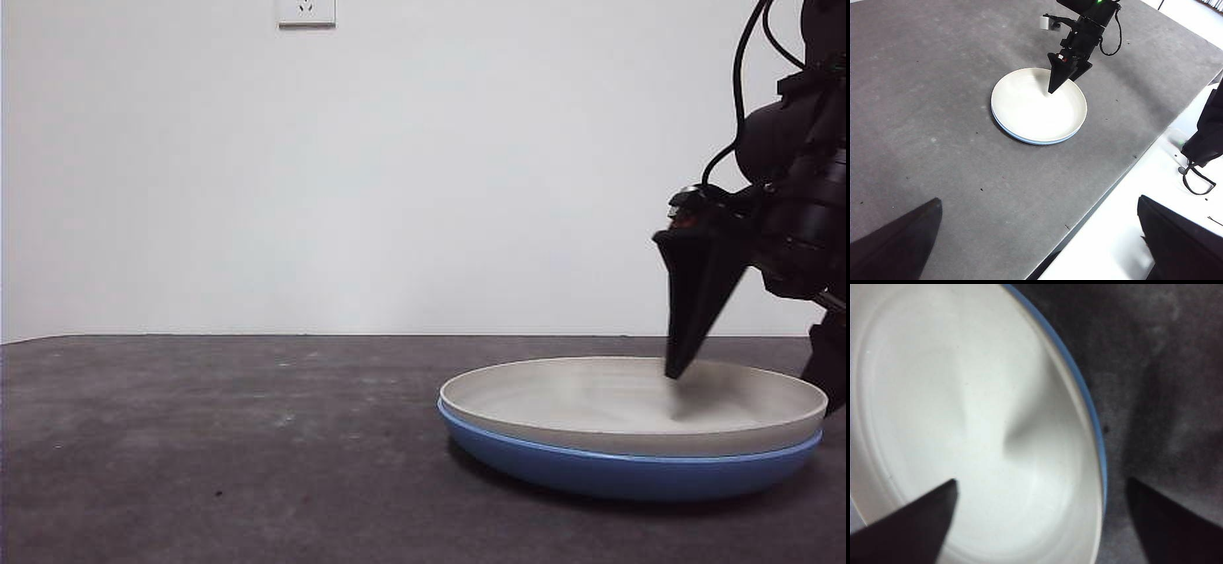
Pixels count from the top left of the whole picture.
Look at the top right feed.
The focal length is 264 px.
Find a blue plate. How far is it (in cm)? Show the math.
Position in the image: (1025, 140)
Edges: (994, 86), (1080, 127)
Size in pixels = √((1080 − 994)² + (127 − 86)²) = 95 px
Actual size ≈ 20.1 cm
Distance = focal length × actual size ÷ size in pixels = 264 × 20.1 ÷ 95 = 55.9 cm
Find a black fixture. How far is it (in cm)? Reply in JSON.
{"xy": [1205, 133], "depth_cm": 50.0}
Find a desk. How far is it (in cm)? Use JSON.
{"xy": [919, 87], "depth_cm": 56.1}
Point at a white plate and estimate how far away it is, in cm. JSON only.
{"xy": [1030, 108], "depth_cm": 56.5}
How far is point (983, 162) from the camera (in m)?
0.48
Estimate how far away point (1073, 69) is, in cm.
54.1
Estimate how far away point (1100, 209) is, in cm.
47.4
